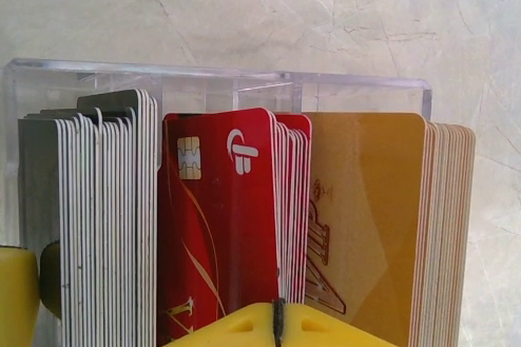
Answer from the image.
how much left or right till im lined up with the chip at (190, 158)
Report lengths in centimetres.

2.2 cm to the left

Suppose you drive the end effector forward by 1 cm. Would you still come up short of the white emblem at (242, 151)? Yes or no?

yes

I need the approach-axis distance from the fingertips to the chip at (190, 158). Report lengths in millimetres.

29 mm

